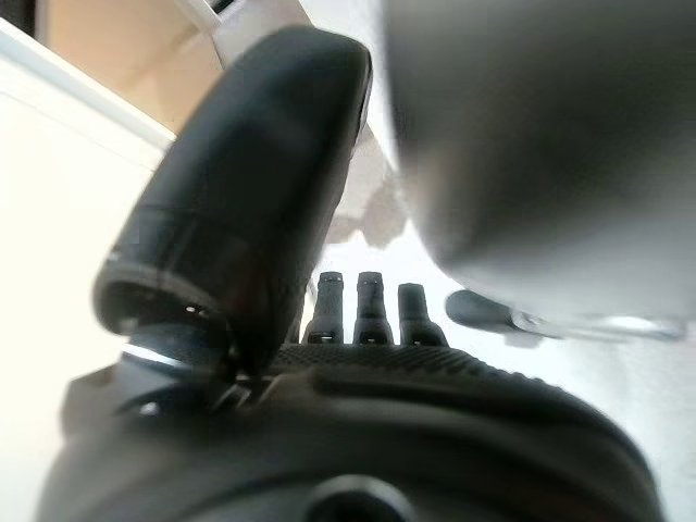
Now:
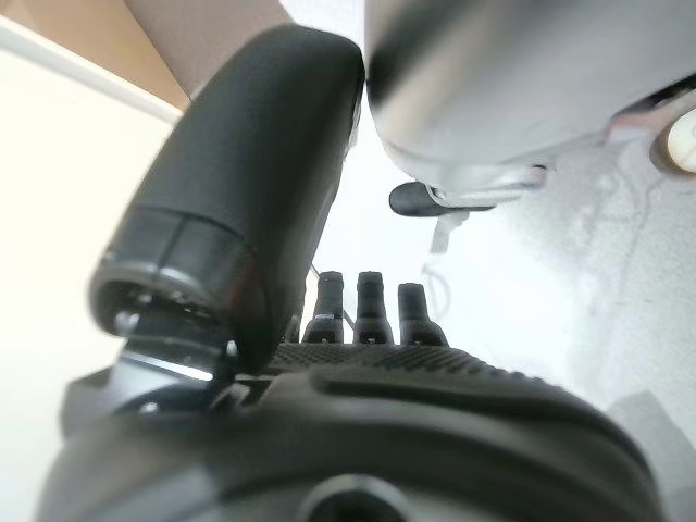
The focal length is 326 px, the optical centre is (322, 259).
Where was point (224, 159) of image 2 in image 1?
moved
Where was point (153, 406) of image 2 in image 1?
moved
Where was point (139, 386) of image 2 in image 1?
moved
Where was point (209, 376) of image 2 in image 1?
moved
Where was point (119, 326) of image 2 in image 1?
on the gripper
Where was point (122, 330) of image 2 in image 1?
on the gripper
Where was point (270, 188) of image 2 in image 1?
on the gripper
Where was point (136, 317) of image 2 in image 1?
on the gripper
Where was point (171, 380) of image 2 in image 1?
moved
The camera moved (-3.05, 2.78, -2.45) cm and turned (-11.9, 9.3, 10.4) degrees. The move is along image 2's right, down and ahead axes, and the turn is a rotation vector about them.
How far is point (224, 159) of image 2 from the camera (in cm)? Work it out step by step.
In image 1: it moved, so can't triangulate
Depth by eye ≈ 5.5 cm
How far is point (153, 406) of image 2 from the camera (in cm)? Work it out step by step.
In image 1: it moved, so can't triangulate
Depth by eye ≈ 5.5 cm
